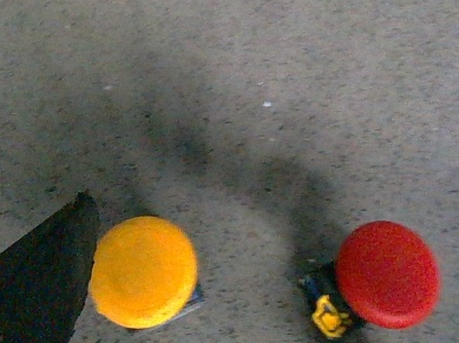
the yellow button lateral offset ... 4.2 centimeters to the left
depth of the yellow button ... 15.8 centimeters
